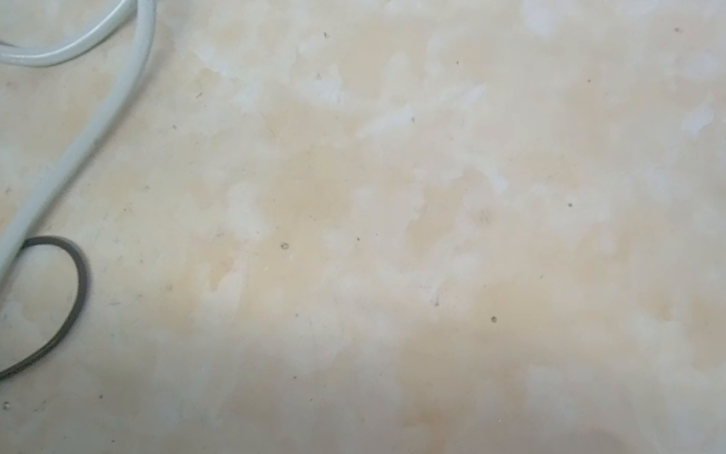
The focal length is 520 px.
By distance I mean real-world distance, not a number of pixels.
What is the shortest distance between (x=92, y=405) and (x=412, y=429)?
11.1cm

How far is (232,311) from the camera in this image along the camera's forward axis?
184 millimetres

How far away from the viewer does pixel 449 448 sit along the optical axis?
0.512ft

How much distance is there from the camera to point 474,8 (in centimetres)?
21.5

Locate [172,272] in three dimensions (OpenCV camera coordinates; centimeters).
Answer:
(-6.9, 1.7, 19.3)

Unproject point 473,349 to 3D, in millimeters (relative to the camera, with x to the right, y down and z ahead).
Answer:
(37, 39, 166)

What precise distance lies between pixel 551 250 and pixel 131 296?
0.493 ft

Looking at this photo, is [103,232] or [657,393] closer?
[657,393]

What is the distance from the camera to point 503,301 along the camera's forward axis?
17.1 centimetres

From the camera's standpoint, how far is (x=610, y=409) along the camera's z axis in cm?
15.3

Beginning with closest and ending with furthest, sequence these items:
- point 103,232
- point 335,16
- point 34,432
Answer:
1. point 34,432
2. point 103,232
3. point 335,16

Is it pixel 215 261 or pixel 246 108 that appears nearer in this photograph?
pixel 215 261

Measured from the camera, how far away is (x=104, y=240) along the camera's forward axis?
7.94 inches

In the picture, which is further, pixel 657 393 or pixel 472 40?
pixel 472 40

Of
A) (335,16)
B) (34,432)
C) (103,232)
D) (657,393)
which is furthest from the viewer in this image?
(335,16)

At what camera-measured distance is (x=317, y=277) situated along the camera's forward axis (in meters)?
0.184

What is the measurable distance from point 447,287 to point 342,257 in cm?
3.9

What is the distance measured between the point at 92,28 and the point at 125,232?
0.282 feet

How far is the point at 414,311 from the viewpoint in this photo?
174 mm

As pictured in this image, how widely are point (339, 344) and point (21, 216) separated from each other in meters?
0.130

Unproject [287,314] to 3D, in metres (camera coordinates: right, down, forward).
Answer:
(-0.026, 0.030, 0.180)

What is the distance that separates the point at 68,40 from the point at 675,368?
0.258m

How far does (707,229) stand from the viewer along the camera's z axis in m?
0.169
